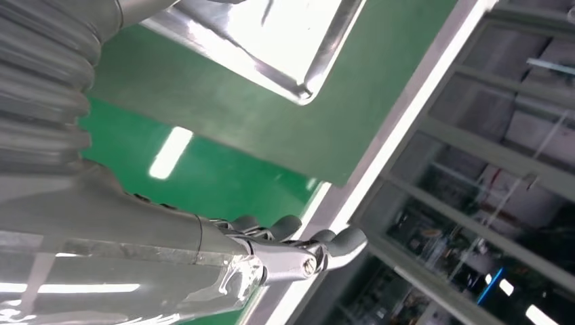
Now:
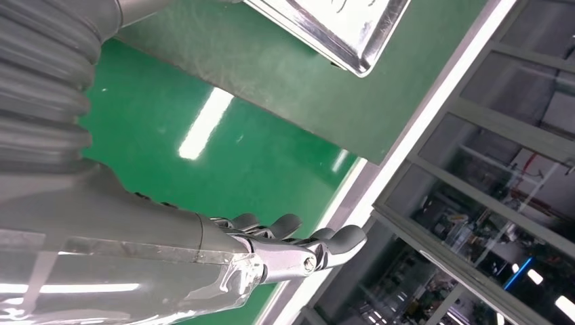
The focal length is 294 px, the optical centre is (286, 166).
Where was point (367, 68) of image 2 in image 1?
[310, 95]
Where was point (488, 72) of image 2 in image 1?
[454, 92]
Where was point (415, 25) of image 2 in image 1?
[369, 50]
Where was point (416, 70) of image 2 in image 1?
[374, 93]
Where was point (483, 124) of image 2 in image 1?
[451, 141]
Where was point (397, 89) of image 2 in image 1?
[355, 112]
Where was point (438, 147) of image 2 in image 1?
[410, 164]
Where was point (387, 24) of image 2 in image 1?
[330, 49]
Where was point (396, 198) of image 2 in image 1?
[371, 214]
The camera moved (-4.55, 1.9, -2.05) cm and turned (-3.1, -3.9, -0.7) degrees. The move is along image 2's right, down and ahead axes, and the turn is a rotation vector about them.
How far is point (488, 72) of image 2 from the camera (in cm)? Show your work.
Match in image 1: (454, 92)
Lens distortion: small
Corrected for the turn = (454, 92) rotated by (3.1, 3.9, 0.7) degrees = (486, 74)
Disparity in x = 486 - 488 = -2 px, too small to triangulate
Depth by eye: about 226.8 cm
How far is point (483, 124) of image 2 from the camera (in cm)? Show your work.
Match in image 1: (451, 141)
Lens distortion: small
Corrected for the turn = (451, 141) rotated by (3.1, 3.9, 0.7) degrees = (480, 126)
Disparity in x = 480 - 483 = -3 px, too small to triangulate
Depth by eye: about 220.6 cm
